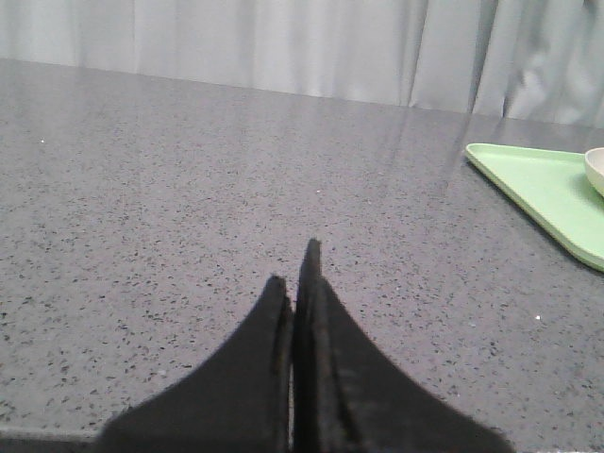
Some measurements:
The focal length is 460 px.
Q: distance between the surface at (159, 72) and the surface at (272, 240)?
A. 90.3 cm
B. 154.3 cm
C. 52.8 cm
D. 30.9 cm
C
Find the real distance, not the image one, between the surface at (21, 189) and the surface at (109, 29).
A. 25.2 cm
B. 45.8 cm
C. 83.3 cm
B
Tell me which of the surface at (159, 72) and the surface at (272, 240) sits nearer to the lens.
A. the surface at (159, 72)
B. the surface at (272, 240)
B
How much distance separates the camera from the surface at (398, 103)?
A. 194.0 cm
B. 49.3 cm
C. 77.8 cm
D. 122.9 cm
C
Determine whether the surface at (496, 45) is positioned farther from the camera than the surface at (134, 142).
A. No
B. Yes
B
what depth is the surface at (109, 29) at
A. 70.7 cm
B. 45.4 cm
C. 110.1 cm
A
